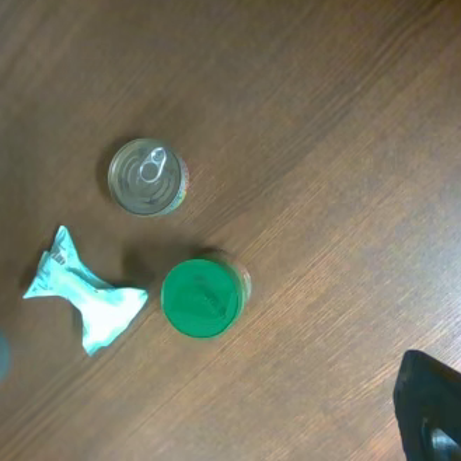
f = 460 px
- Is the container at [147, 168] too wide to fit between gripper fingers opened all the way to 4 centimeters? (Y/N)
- Y
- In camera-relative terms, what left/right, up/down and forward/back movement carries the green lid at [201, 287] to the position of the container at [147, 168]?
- 4.6 centimeters to the left, 10.3 centimeters up and 7.0 centimeters forward
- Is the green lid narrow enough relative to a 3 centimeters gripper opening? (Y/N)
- N
